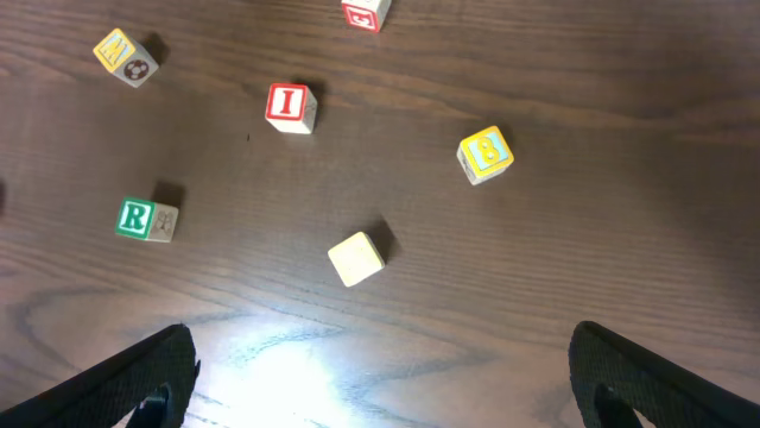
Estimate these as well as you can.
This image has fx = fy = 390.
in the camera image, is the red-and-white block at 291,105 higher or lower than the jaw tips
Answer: Higher.
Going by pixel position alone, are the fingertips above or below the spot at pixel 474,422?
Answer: Above.
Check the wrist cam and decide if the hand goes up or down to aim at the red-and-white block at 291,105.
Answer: Up.
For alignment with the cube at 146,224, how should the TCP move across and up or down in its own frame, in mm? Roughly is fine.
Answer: Left by 180mm, then down by 61mm.
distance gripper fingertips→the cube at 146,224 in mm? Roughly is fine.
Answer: 272mm.
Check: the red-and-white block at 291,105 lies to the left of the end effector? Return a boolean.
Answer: True
